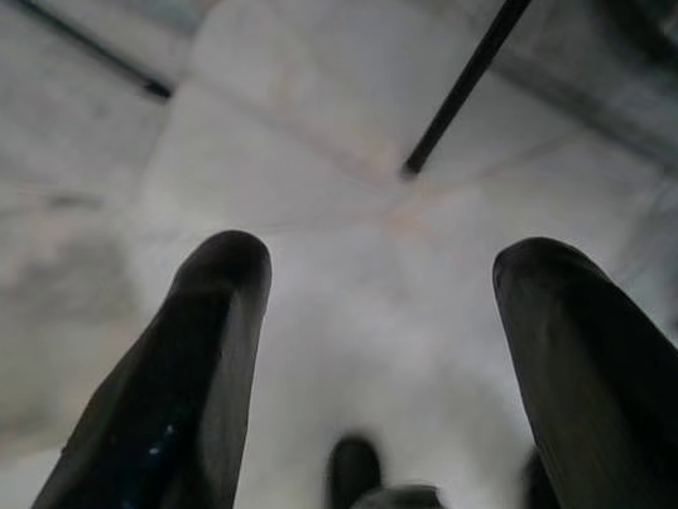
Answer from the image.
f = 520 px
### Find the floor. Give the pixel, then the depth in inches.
[315, 97], 26.9 inches

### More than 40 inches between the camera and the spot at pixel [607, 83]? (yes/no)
No.

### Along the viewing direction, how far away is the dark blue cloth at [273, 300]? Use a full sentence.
This photo doesn't show any dark blue cloth.

